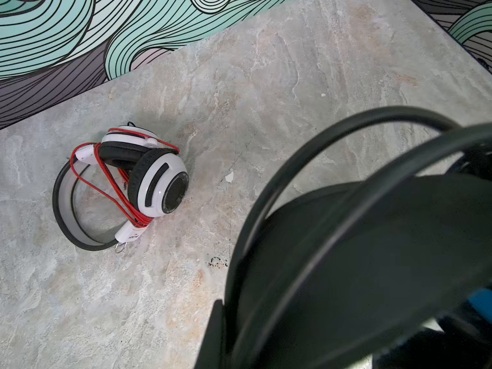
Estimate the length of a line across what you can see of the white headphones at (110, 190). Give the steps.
Actual size ~ 22.3 cm
Opposite edges: (56, 220), (177, 154)
Apparent size = sqrt((177 - 56)**2 + (220 - 154)**2) = 138 px
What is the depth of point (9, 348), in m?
0.331
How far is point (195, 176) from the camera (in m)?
0.399
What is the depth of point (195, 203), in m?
0.384
